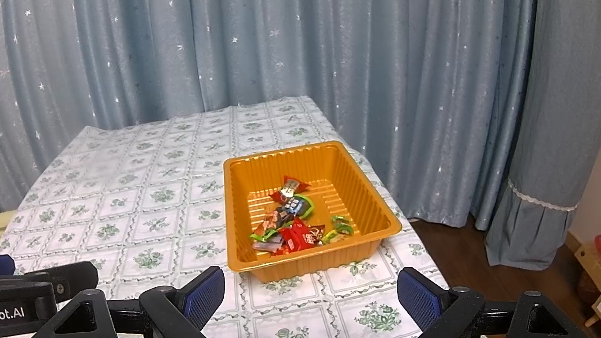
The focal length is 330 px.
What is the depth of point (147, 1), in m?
0.790
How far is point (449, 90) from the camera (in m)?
1.226
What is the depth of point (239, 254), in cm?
39.3
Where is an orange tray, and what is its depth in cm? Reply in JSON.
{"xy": [339, 189], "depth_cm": 57.3}
